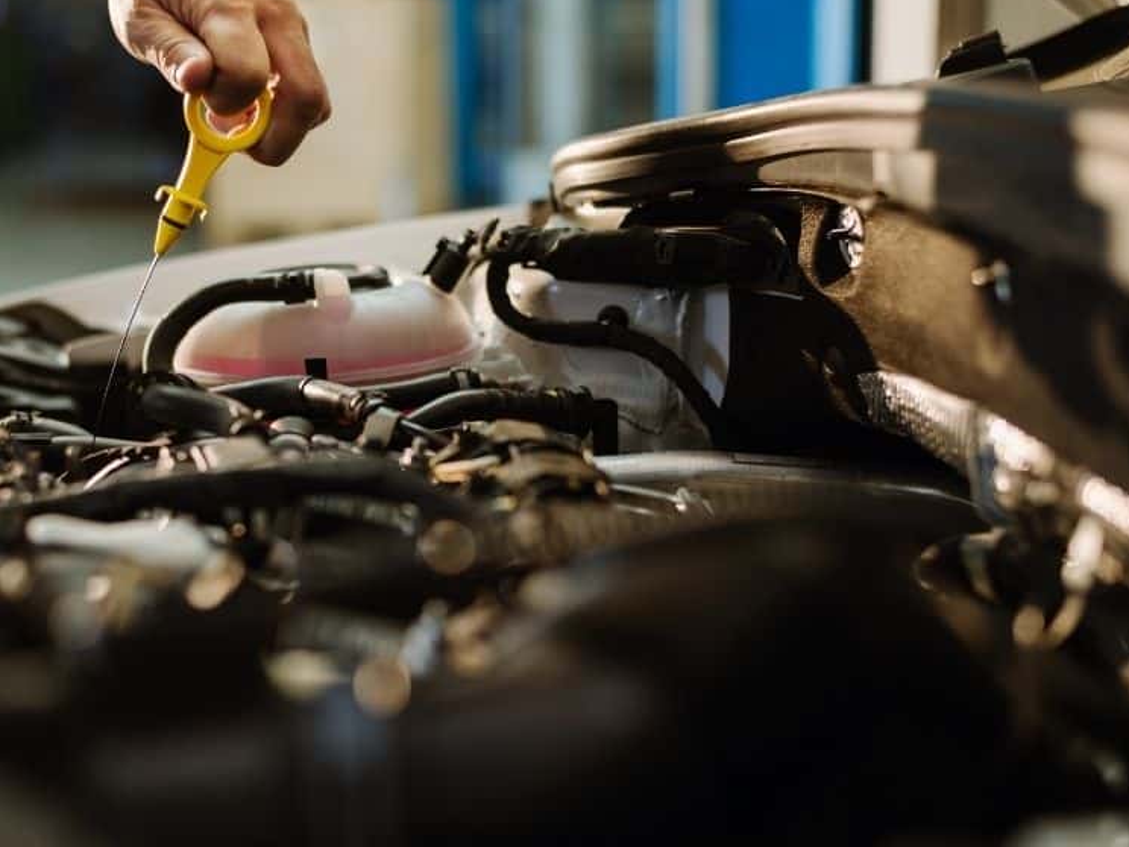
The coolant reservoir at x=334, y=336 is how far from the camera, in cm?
150 cm
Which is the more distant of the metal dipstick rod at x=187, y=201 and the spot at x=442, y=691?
the metal dipstick rod at x=187, y=201
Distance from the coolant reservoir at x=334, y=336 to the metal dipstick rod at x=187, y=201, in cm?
13 cm
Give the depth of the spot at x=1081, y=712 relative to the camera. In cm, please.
100 cm
